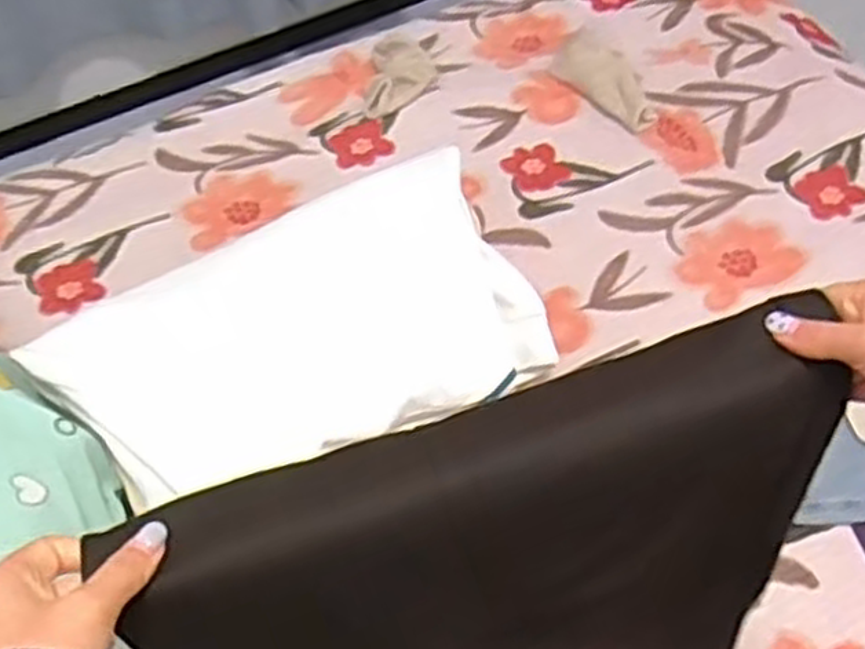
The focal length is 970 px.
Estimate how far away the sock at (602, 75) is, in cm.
148.2
